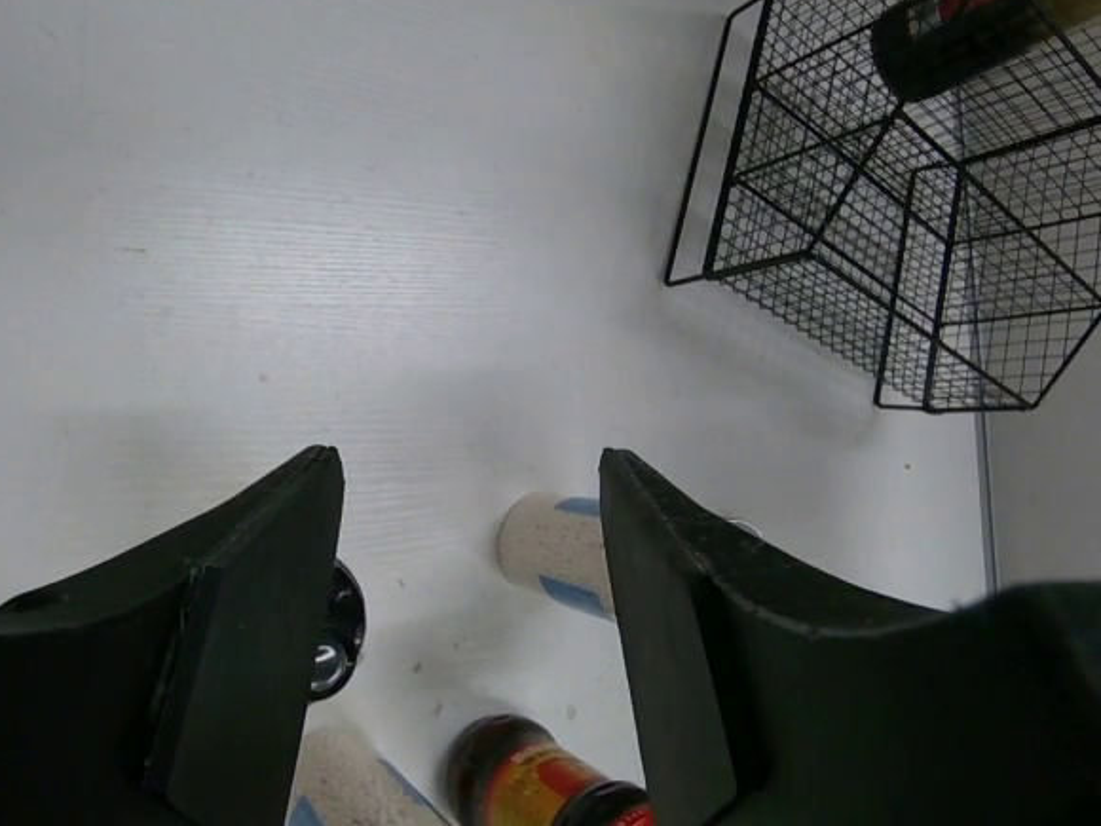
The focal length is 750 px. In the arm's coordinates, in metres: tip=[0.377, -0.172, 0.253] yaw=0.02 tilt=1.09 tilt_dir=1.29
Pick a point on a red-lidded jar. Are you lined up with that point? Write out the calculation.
Red-lidded jar: pixel (513, 777)
Going straight down, the gripper lands at: (237, 465)
Gap right in the picture ≈ 0.125 m
Gap up in the picture ≈ -0.152 m
Picture right, in the arm's axes = (cos(yaw), sin(yaw)) = (cos(0.02), sin(0.02)) = (1.000, 0.020)
Picture up, in the arm's axes = (-sin(yaw), cos(yaw)) = (-0.020, 1.000)
Move = gap right × picture right + gap up × picture up = 0.125 × (1.000, 0.020) + (-0.152) × (-0.020, 1.000) = (0.128, -0.149) m
New position = tip + move = (0.377, -0.172) + (0.128, -0.149) = (0.505, -0.321) m
Length of the move = √(0.128² + (-0.149)²) = 0.196 m
Lined up (within 0.02 m)? 0.196 ≥ 0.02, so no
